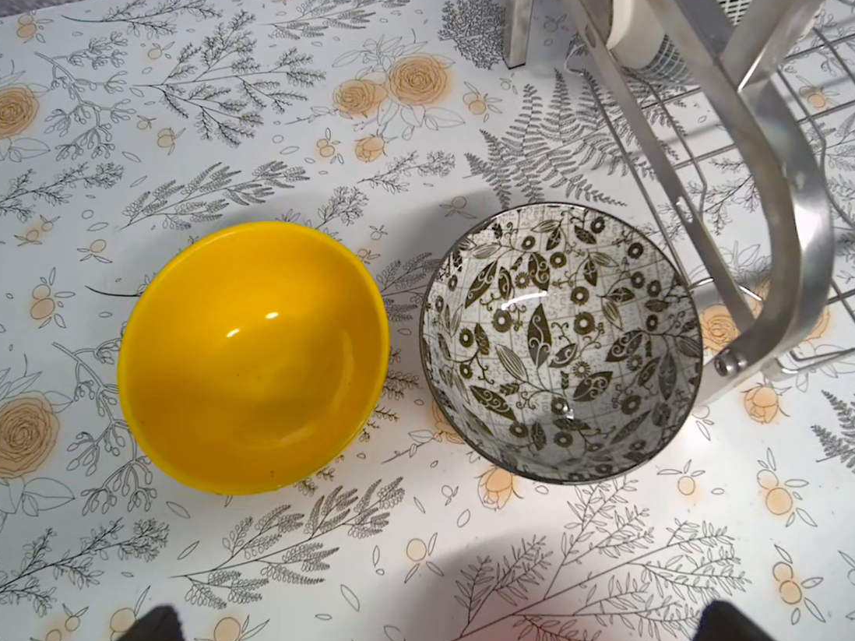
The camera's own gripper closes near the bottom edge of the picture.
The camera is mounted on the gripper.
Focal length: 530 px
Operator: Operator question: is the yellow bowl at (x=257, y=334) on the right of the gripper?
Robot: nope
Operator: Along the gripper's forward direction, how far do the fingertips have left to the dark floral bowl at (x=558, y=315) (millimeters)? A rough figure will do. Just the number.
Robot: 183
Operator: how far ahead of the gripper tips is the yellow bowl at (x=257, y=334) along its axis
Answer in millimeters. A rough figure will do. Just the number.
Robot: 171
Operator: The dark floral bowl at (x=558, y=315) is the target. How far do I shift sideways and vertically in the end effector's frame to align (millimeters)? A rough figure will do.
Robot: 65 to the right, 29 down
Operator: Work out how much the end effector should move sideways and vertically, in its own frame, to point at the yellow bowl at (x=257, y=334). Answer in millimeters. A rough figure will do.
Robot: 88 to the left, 33 down
